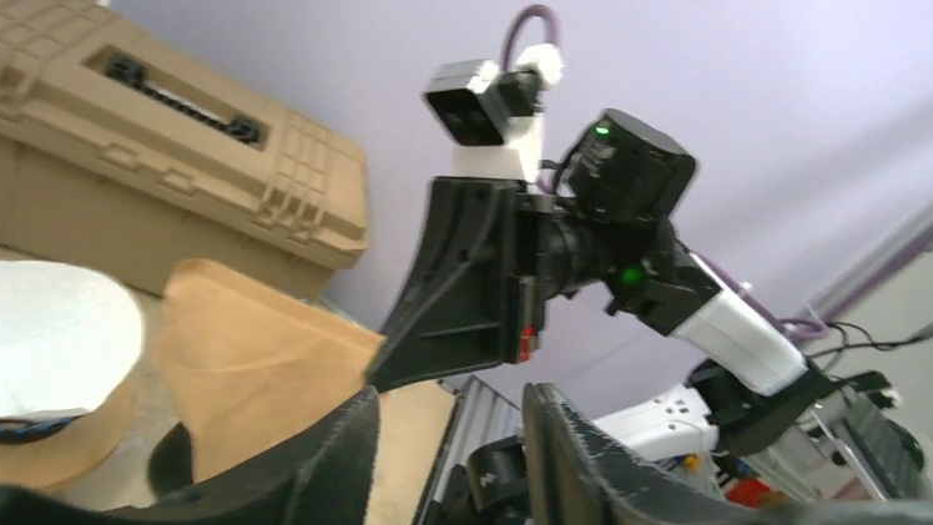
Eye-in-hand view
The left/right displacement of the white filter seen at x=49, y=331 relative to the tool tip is 25.0 cm left.
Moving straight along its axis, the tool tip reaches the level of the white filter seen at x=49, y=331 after 11.6 cm.
